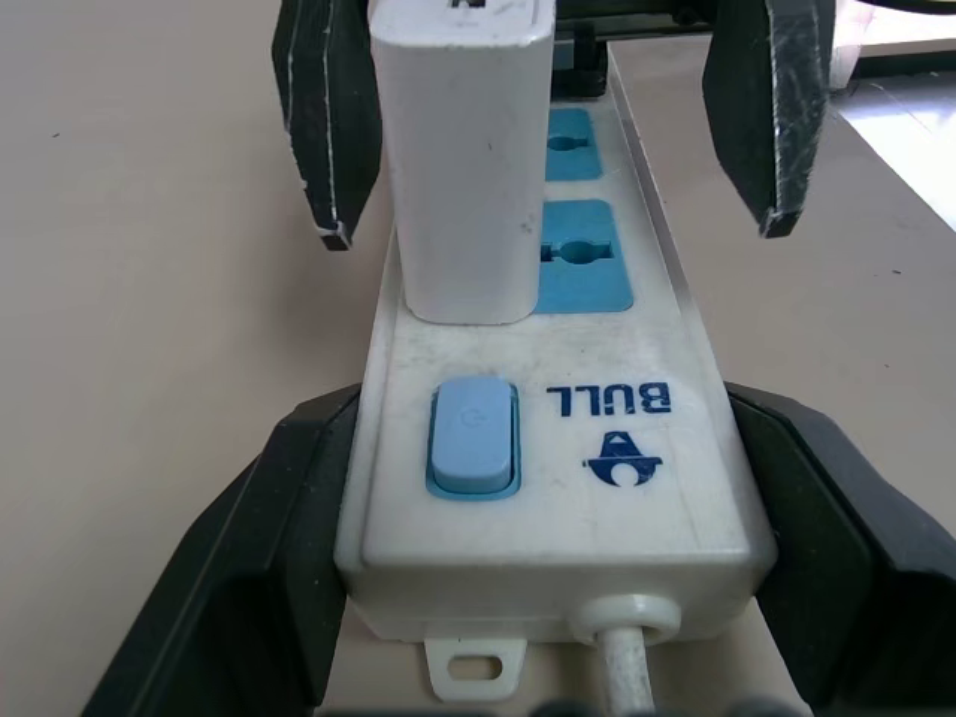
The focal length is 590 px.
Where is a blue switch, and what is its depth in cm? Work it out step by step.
Location: (475, 407)
Edge pixels: (430, 438), (514, 438)
Apparent span = 514 - 430 = 84 px
True span ≈ 1.2 cm
Distance = focal length × true span / apparent span = 590 × 1.2 / 84 = 8.4 cm
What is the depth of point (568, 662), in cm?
9.5
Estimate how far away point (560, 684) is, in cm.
9.4
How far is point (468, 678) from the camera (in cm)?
9.2
